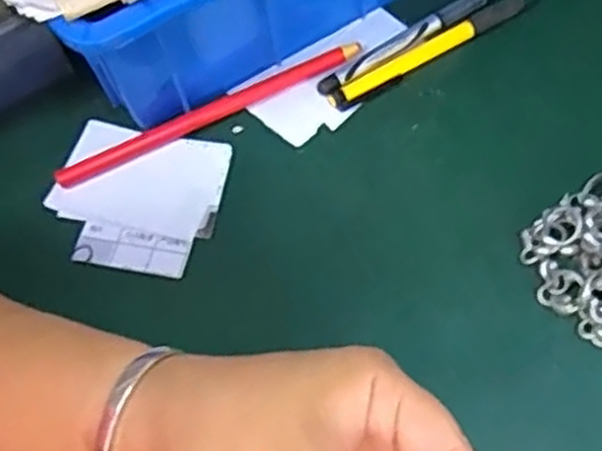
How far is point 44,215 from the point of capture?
0.383 metres

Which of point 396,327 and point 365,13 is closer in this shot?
point 396,327

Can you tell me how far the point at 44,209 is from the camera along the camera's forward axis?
0.383 m

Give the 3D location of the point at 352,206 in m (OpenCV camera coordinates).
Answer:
(0.026, -0.010, 0.368)

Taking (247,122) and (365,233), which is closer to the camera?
(365,233)

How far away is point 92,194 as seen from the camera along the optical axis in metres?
0.386

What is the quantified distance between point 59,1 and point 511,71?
226mm

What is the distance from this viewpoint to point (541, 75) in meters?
0.397

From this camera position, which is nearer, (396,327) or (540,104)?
(396,327)

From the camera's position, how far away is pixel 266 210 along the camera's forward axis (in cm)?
37.4

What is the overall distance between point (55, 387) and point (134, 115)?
192 millimetres

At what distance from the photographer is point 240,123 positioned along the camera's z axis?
0.398 meters

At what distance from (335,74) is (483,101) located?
0.080 metres

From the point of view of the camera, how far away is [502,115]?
0.388m

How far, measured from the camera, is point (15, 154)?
0.402m

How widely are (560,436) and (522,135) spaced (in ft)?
0.514

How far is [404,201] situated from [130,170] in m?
0.140

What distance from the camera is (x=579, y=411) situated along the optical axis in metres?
0.315

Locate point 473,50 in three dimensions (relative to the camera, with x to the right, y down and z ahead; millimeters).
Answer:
(95, -96, 403)

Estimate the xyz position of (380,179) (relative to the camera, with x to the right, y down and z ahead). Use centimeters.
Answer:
(4.0, -2.3, 37.3)

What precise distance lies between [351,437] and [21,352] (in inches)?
4.41
